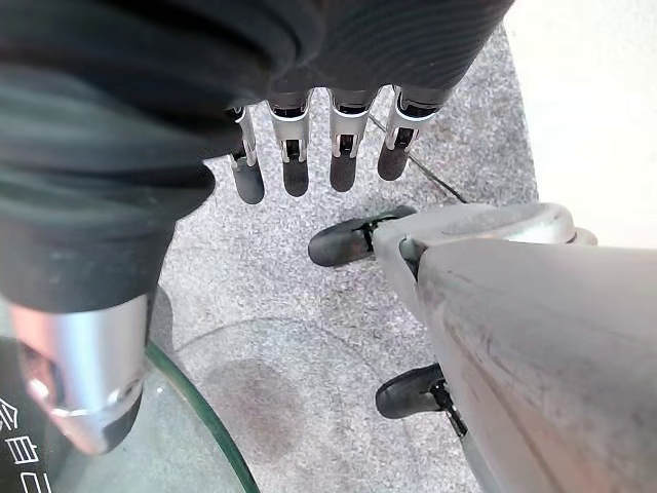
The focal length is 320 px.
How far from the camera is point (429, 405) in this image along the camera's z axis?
1.801ft

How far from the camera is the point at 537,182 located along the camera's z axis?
0.528m

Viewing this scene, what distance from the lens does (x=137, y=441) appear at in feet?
2.157

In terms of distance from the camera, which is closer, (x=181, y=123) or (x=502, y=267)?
(x=181, y=123)

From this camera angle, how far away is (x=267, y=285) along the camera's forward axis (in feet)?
1.943

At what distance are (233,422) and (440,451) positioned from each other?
1.303 feet

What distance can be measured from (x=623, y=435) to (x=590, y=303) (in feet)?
0.168

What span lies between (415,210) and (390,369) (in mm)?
287

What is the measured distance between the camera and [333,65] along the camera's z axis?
6.9cm

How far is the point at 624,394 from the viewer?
85mm

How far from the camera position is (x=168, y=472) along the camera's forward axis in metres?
0.663

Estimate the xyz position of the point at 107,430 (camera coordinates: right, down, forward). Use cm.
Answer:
(-4.3, 3.5, 6.9)

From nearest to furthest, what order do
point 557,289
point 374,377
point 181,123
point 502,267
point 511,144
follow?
1. point 181,123
2. point 557,289
3. point 502,267
4. point 511,144
5. point 374,377

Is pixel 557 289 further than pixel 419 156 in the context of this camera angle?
No

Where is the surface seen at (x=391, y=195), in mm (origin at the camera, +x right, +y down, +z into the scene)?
(133, -114, 546)

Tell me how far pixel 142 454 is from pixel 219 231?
480 millimetres

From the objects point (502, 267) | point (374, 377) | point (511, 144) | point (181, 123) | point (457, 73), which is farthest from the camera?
point (374, 377)

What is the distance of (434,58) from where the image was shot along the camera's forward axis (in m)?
0.070

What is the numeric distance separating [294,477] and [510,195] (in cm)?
65.2

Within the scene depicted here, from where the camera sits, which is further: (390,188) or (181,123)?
(390,188)

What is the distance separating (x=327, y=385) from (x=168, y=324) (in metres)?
0.326

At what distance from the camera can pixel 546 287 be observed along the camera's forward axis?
13.5cm

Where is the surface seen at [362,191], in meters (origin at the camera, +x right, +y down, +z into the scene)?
(0.086, -0.122, 0.551)
